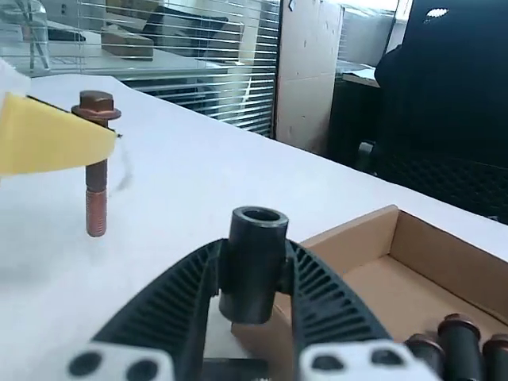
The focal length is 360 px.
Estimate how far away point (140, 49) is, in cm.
105.4
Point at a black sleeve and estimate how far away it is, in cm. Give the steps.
Position in the image: (256, 230)
Edges: (246, 323), (262, 207)
Apparent size = sqrt((262 - 246)^2 + (323 - 207)^2) = 117 px
True size ≈ 4.0 cm
Distance = focal length * true size / apparent size = 360 * 4.0 / 117 = 12.3 cm
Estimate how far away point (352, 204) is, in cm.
37.5
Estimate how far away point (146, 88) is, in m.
0.950
